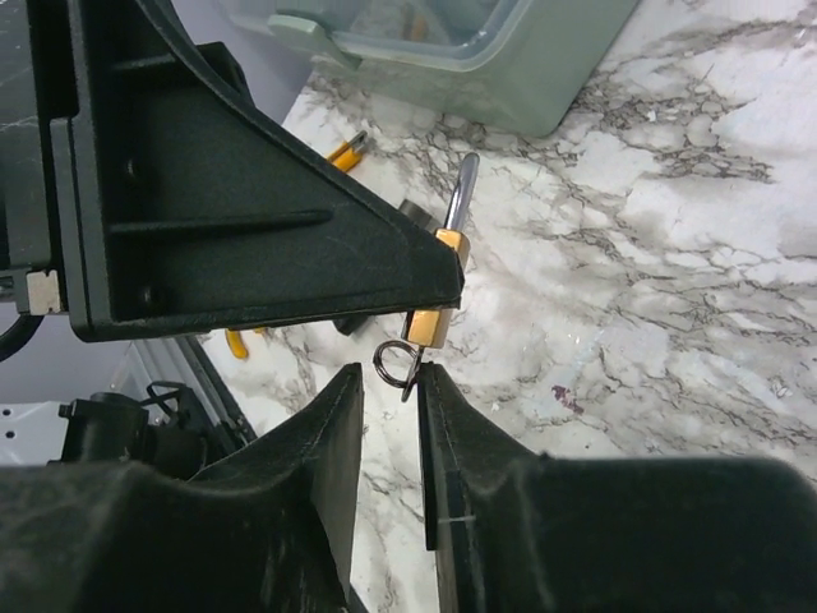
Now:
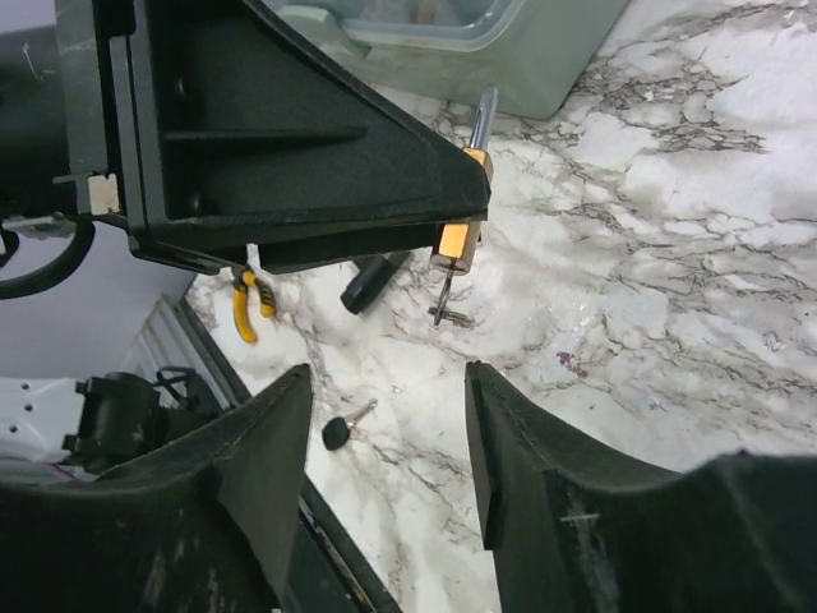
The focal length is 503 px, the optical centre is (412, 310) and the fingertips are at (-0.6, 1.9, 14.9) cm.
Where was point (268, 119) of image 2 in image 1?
[227, 199]
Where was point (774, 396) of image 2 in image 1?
[779, 446]
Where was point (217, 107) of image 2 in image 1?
[172, 186]
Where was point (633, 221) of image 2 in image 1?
[633, 250]
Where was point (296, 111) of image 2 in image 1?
[257, 192]
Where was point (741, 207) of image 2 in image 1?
[746, 240]
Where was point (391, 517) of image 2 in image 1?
[381, 549]
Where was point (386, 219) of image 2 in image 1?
[352, 310]
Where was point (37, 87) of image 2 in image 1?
out of view
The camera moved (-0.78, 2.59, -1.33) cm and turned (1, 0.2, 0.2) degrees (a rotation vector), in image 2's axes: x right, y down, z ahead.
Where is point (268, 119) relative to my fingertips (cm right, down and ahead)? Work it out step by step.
Match in image 1: (227, 199)
Lens distortion: small
With the camera's turn undone = (227, 199) rotated by (-1, -0.2, -0.2) degrees = (225, 209)
Shift in y = 209 - 119 = 90 px
Pixels from centre = 209 - 310 = -101 px
Depth = (focal length * move down - pixels from centre * move ahead) / shift = (503 * 2.59 - (-101) * (-1.33)) / 90 = (1302.77 - 134.33) / 90 = 1168.44 / 90 = 13.0 cm
Right of the camera = (x - centre x) * depth / focal length = (268 - 412) * 13.0 / 503 = -3.7 cm
Down from the camera = (y - centre y) * depth / focal length = (119 - 310) * 13.0 / 503 = -4.9 cm
Offset = (right, down, depth) - fingertips = (-3.7, -4.9, 13.0) - (-0.6, 1.9, 14.9) = (-3.1, -6.8, -1.9) cm
Between the fingers? no
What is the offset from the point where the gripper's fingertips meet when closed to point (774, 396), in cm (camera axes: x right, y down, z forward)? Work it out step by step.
Match in image 1: (779, 446)
Lens distortion: small
With the camera's turn undone = (779, 446) rotated by (-1, -0.2, -0.2) degrees = (779, 454)
Shift in y = 454 - 396 = 58 px
Pixels from centre = 454 - 310 = 144 px
Depth = (focal length * move down - pixels from centre * move ahead) / shift = (503 * 2.59 - 144 * (-1.33)) / 58 = (1302.77 - (-191.52)) / 58 = 1494.29 / 58 = 25.8 cm
Right of the camera ~ 18.9 cm
Down from the camera ~ 4.5 cm
Offset = (right, down, depth) - fingertips = (18.9, 4.5, 25.8) - (-0.6, 1.9, 14.9) = (19.5, 2.6, 10.9) cm
Between the fingers? no
